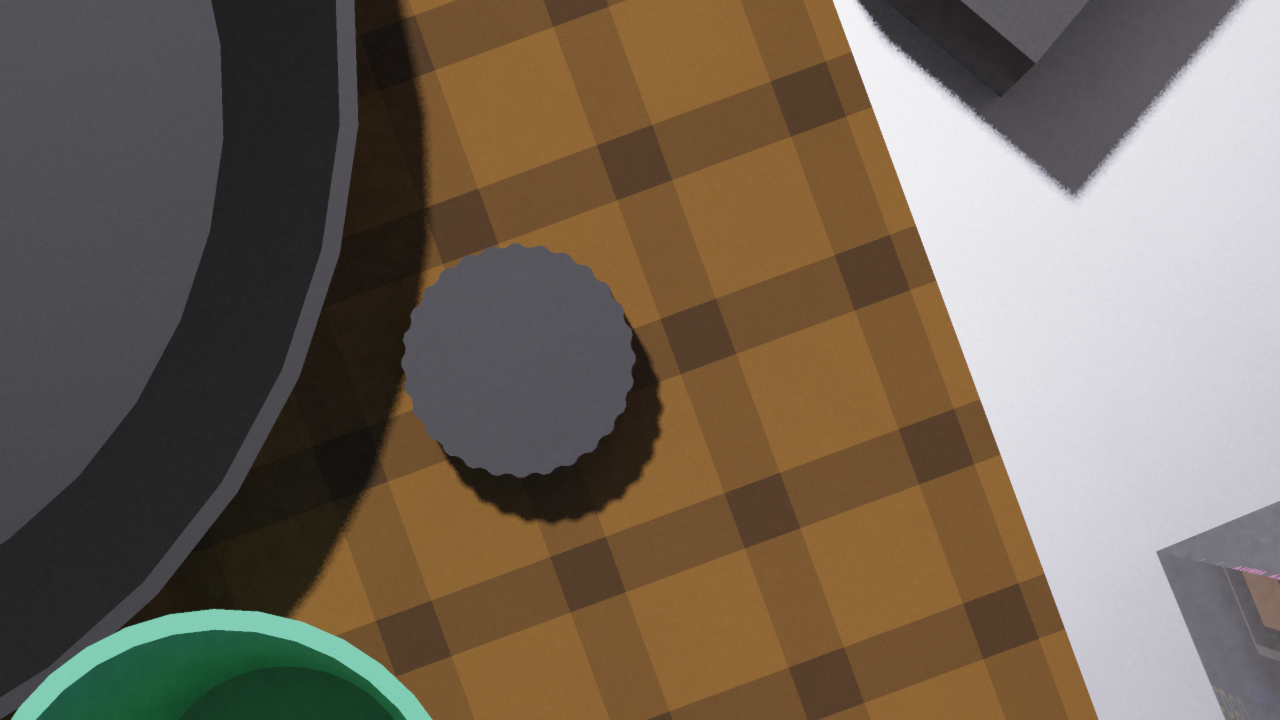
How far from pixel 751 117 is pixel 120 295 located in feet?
0.373

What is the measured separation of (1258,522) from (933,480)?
5.7 centimetres

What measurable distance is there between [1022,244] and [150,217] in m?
0.151

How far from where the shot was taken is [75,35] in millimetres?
581

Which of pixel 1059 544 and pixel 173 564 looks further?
pixel 1059 544

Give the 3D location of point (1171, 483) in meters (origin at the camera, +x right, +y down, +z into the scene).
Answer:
(0.092, 0.021, 0.583)

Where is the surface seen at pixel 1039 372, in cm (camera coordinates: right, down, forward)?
(7.0, 0.2, 58.4)

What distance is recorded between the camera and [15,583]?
1.855 ft

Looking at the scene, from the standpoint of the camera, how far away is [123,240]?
1.904 ft

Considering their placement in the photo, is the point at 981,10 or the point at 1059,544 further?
the point at 1059,544

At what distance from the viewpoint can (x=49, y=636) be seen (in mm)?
545

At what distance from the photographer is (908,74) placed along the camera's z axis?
0.585 m

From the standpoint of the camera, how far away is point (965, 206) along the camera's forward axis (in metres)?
0.585

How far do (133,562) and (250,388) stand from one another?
0.034 metres

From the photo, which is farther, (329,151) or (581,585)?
(581,585)

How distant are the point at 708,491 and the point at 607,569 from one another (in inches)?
0.87

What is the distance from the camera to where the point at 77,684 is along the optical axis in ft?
1.622

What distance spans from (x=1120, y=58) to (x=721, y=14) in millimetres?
70

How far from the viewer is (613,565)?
1.912 ft

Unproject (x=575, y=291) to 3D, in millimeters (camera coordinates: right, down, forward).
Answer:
(-11, -11, 561)

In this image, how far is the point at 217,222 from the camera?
0.578 m
